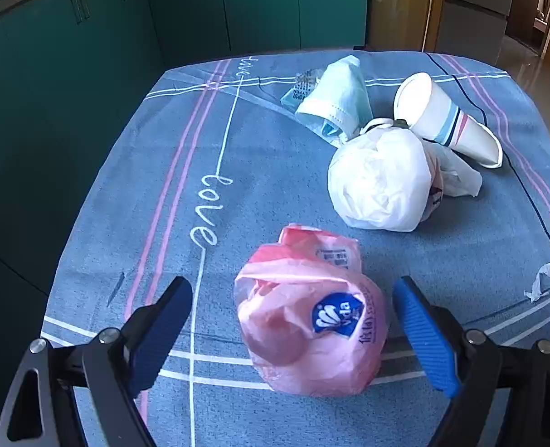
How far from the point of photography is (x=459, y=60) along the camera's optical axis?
307 mm

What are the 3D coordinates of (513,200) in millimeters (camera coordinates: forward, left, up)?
(181, -213, 17)

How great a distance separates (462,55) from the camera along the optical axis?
1302 mm

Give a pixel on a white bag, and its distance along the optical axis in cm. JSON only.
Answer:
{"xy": [377, 181], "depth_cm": 13.8}

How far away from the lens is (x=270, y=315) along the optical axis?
94 millimetres

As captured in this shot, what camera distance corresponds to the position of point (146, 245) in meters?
0.190

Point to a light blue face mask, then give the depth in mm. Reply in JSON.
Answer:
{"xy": [333, 104], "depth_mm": 188}

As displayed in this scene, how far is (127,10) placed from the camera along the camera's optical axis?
87.4 cm

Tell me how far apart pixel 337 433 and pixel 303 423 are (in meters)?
0.019

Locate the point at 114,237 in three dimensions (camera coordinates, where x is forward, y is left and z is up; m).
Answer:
(0.196, 0.127, -0.013)

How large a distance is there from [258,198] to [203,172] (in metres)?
0.057

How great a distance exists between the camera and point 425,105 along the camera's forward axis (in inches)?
6.67

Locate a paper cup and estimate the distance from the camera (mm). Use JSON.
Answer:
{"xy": [442, 119], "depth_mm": 169}

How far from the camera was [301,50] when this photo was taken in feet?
4.877

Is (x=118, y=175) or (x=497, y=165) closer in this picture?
(x=497, y=165)

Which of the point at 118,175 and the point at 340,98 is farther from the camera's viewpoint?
the point at 118,175

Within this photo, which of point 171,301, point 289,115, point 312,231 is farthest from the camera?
point 289,115

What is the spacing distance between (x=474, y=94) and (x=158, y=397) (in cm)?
43.5

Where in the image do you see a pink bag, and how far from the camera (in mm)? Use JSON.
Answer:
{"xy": [311, 321], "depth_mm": 94}

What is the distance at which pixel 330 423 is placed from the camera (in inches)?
4.55

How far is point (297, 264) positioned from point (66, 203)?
2.697 ft
